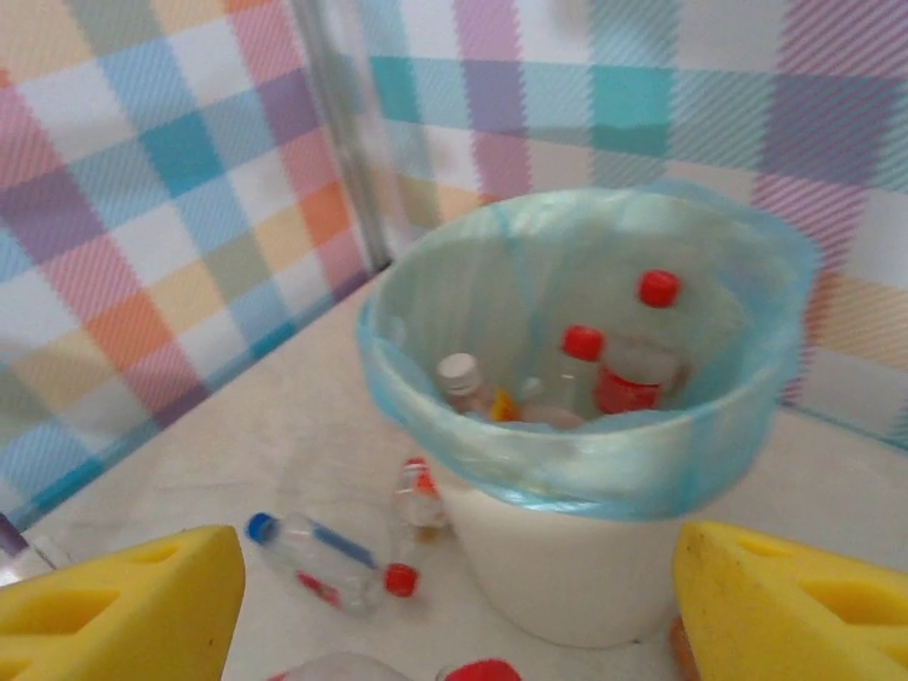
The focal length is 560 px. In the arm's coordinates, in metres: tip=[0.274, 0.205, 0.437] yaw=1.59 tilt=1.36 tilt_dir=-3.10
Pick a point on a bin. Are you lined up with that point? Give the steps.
Bin: at (568, 569)
Where the gripper would land if it went straight down: below the image
Offset right in the image ≈ 0.037 m
Offset up in the image ≈ 0.140 m
Image right, in the arm's axes = (cos(yaw), sin(yaw)) = (cos(1.59), sin(1.59)) = (-0.019, 1.000)
Image up, in the arm's axes = (-sin(yaw), cos(yaw)) = (-1.000, -0.019)
Move = offset right * image right + offset up * image up = 0.037 * (-0.019, 1.000) + 0.140 * (-1.000, -0.019) = (-0.141, 0.034) m
Goal = tip + move = (0.274, 0.205) + (-0.141, 0.034) = (0.133, 0.239) m
Distance to move = sqrt((-0.141)^2 + 0.034^2) = 0.145 m
Lined up (within 0.02 m)? 0.145 >= 0.02, so no
